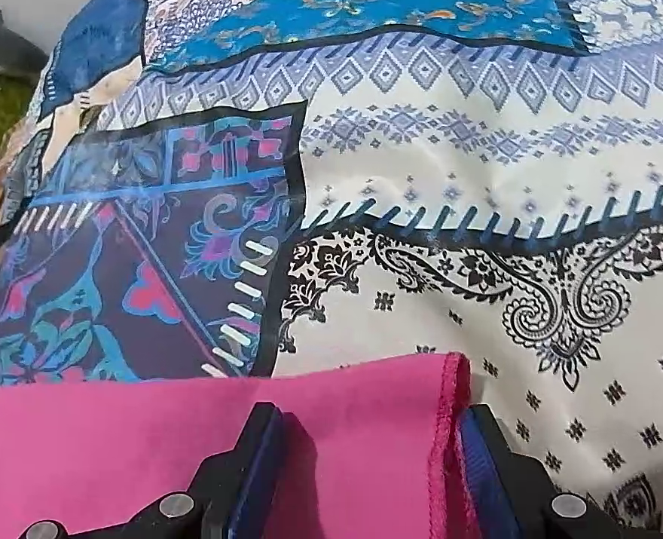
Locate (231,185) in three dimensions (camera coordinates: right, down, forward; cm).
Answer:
(-4.5, -3.8, 20.4)

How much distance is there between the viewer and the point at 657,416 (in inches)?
4.28

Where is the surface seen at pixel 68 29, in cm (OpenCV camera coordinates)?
(-43.3, -39.6, 59.7)

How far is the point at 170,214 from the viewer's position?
209 mm

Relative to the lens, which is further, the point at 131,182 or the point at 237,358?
the point at 131,182

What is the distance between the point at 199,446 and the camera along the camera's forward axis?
0.356 feet

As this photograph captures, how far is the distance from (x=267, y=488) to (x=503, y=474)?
4.9 cm

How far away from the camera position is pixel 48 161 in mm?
505

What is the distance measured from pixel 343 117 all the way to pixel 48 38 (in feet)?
5.572

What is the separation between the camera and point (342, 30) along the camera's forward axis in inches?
8.64

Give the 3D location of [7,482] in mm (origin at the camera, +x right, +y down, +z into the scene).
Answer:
(-111, 67, 116)

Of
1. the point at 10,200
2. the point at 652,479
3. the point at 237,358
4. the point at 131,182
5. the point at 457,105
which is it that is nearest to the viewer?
the point at 652,479

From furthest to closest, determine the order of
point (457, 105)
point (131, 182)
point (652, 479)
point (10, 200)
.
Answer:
point (10, 200) > point (131, 182) > point (457, 105) > point (652, 479)

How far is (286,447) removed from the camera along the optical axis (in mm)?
105

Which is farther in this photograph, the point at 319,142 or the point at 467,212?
the point at 319,142

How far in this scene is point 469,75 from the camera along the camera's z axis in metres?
0.194

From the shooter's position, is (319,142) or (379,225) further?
(319,142)

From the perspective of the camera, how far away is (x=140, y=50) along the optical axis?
20.03 inches

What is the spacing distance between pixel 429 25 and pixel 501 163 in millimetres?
91

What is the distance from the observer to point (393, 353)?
0.458ft

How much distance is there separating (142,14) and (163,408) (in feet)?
1.951

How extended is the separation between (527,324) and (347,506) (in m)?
0.095

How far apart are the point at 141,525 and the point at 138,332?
0.366 feet
